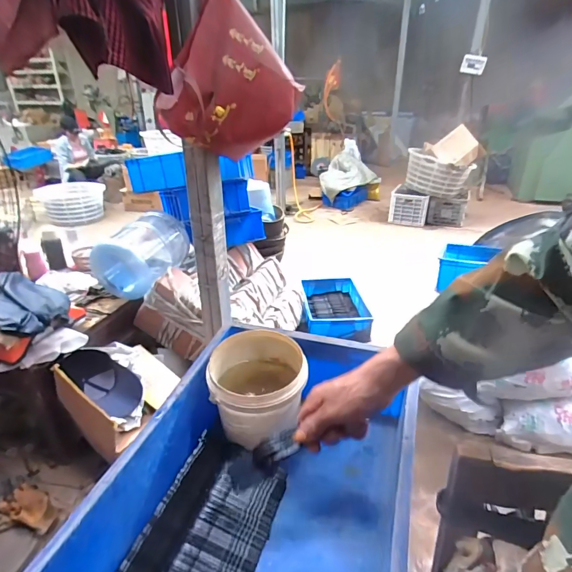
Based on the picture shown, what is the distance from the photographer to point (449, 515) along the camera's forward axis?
37.7 cm

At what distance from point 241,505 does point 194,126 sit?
2.912ft

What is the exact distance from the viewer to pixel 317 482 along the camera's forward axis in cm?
56.6

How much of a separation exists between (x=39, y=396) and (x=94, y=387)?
0.171 m

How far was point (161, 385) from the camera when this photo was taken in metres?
1.384

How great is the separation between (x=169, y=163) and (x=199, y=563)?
1632 mm

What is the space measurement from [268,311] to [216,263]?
2.179ft

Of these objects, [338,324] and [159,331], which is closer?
[159,331]

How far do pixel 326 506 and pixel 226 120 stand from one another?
0.916 meters

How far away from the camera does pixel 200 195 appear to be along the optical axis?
1193 mm

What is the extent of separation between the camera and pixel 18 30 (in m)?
0.803

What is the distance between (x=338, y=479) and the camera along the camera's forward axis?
0.569m

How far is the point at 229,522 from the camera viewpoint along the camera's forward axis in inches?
20.41

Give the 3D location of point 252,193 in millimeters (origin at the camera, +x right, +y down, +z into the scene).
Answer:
(-220, -608, 2497)

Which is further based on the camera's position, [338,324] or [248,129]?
[338,324]

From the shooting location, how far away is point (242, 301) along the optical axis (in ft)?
5.748

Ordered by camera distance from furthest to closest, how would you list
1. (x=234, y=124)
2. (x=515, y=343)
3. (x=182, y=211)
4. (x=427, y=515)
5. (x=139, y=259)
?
(x=182, y=211), (x=139, y=259), (x=427, y=515), (x=234, y=124), (x=515, y=343)

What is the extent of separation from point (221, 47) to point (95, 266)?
109.9cm

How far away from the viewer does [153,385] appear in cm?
136.4

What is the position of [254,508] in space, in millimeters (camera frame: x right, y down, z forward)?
(-45, 319, 539)

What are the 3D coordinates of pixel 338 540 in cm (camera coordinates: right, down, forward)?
(7.1, 34.4, 50.9)

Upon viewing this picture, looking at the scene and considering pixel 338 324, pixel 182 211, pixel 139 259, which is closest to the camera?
pixel 139 259

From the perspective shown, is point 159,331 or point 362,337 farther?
point 362,337
